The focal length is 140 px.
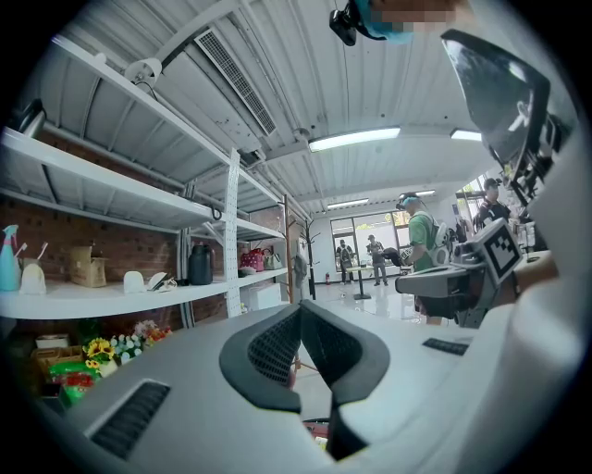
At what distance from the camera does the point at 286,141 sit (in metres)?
1.881

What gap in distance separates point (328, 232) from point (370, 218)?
1732mm

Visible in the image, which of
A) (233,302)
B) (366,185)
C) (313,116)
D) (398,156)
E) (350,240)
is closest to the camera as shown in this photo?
(233,302)

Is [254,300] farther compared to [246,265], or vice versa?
[246,265]

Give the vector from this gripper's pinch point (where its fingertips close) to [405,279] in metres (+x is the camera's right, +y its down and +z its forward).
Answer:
(0.150, 0.008, 0.063)

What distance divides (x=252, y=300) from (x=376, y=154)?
10.150ft

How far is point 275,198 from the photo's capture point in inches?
62.78

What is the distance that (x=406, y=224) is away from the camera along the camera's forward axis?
471.3 centimetres

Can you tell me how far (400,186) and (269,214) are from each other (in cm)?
352.5

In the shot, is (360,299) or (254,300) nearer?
(254,300)

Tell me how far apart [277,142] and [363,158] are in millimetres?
1693

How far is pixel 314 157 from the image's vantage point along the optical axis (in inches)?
92.20

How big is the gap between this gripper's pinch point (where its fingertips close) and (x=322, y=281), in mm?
5101

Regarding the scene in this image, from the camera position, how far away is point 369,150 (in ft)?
7.072

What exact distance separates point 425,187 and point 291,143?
14.606ft

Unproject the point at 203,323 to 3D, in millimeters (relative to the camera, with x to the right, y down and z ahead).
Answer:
(-856, 775, 1008)

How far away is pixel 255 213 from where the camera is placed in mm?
2310

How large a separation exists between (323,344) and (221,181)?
4.622ft

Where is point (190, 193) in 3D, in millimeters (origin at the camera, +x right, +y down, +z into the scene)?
(-1016, -414, 1086)

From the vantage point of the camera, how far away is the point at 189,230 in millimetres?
1059

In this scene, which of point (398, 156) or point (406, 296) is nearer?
point (398, 156)

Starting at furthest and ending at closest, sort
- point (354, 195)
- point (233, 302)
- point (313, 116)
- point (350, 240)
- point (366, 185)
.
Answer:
point (350, 240), point (354, 195), point (366, 185), point (313, 116), point (233, 302)

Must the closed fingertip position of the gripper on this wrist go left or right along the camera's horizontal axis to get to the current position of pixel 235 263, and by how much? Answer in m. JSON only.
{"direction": "left", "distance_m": 0.419}

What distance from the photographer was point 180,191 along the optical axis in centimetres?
102.1

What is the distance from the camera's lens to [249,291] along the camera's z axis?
120.0cm

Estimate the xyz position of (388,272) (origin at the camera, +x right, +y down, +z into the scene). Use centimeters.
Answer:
(346.9, 133.1, 475.2)

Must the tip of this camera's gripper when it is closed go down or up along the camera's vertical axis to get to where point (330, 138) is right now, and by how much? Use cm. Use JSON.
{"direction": "up", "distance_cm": 123.6}
